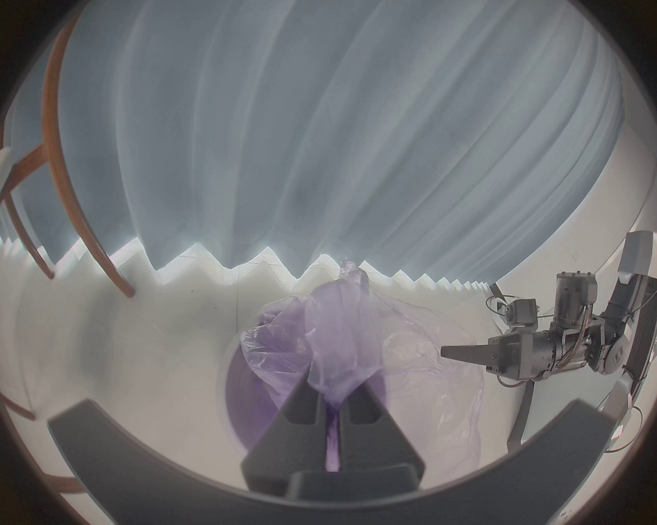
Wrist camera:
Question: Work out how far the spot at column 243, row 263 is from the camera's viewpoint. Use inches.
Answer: Approx. 17.9 inches

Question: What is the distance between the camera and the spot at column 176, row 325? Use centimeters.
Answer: Approx. 31.8 centimeters

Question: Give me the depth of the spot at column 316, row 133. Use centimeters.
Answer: Approx. 29.5 centimeters

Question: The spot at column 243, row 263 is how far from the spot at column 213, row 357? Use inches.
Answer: Approx. 9.8 inches

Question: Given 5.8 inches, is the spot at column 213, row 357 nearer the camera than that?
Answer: No

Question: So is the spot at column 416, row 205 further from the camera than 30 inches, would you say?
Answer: No

